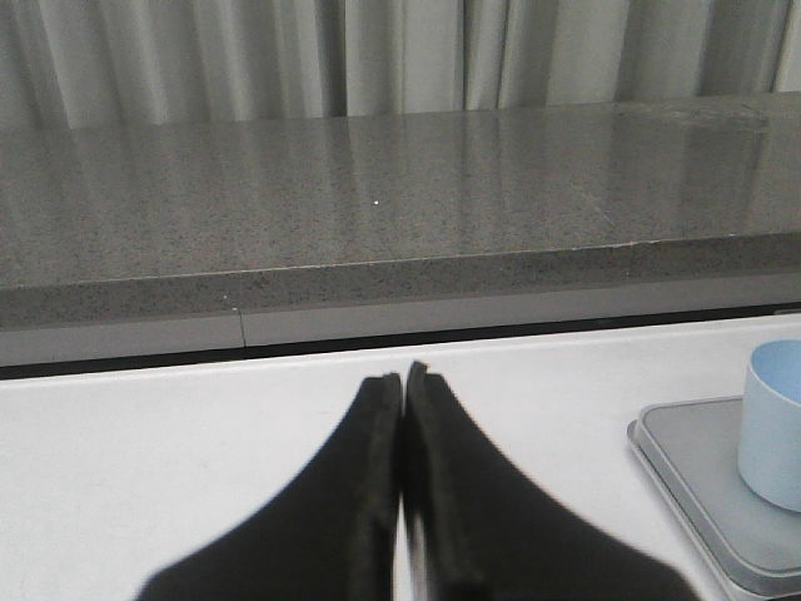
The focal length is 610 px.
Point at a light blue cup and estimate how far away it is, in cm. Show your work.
Pixel: (769, 460)
Opposite edges: (769, 342), (769, 500)
Span in the image = 500 - 342 = 158 px
Physical span ~ 9.3 cm
Distance = focal length * physical span / span in the image = 610 * 9.3 / 158 = 35.9 cm
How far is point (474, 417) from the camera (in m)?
0.51
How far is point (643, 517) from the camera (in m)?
0.41
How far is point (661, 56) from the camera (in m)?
1.17
